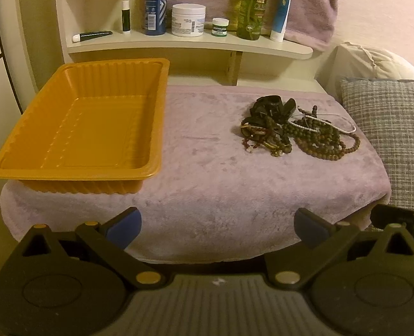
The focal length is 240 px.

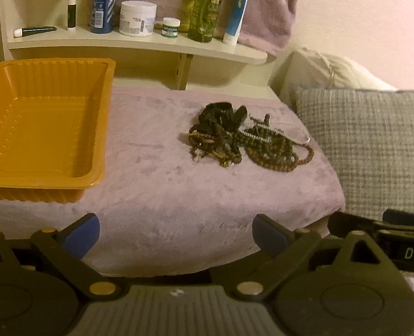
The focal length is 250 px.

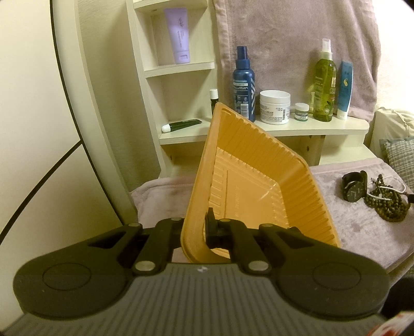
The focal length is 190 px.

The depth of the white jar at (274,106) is 32.9 cm.
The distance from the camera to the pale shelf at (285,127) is 33.8 cm.
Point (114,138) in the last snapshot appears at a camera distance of 45.5 cm.
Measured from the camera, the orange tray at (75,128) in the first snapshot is 33.4 cm away.
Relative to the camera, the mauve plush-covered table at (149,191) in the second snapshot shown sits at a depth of 28.4 cm.
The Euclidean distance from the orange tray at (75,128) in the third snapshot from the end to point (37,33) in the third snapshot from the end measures 31.3 cm.
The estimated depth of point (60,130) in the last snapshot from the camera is 32.7 cm.
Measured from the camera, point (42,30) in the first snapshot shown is 38.1 cm away.
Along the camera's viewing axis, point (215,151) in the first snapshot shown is 32.4 cm out.
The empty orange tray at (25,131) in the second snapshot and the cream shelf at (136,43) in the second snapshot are 22.4 cm apart.
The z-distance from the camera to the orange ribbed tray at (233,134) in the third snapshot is 29.7 cm.
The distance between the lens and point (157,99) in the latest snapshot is 35.4 cm.
